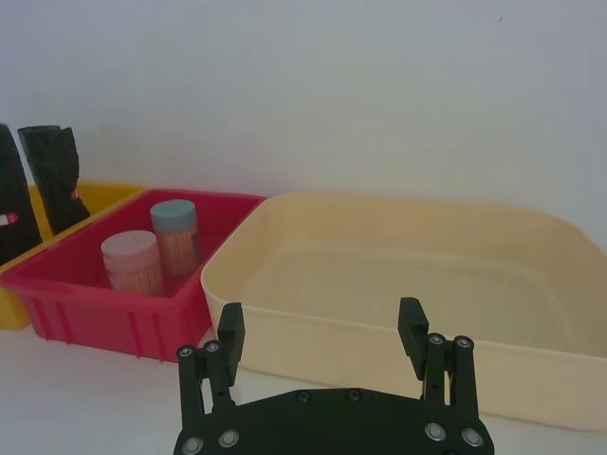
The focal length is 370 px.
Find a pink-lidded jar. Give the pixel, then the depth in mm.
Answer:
(133,261), 333 mm

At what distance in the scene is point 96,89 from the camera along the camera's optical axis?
52.5cm

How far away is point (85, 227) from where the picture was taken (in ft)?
1.342

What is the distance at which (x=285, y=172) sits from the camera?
0.519 m

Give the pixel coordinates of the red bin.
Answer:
(95,318)

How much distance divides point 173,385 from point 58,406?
8.7 cm

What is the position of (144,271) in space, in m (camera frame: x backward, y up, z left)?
(-0.343, -0.041, 0.148)

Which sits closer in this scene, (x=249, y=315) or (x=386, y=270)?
(x=249, y=315)

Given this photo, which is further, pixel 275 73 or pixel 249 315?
pixel 275 73

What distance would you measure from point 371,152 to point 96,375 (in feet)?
1.245

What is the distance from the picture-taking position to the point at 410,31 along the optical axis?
1.309ft

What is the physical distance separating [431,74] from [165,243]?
0.351 metres

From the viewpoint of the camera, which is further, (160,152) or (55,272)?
(160,152)

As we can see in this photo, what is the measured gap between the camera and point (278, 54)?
17.63 inches

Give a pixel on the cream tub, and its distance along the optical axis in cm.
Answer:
[379,204], 46.1 cm

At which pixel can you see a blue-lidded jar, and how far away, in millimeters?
[174, 231], 410 millimeters

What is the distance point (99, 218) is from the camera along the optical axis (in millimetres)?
429

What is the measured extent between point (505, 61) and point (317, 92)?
207 millimetres

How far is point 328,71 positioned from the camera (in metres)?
0.442

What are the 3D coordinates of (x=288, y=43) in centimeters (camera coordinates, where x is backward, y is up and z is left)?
(-43.9, 21.9, 2.0)

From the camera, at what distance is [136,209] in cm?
48.0
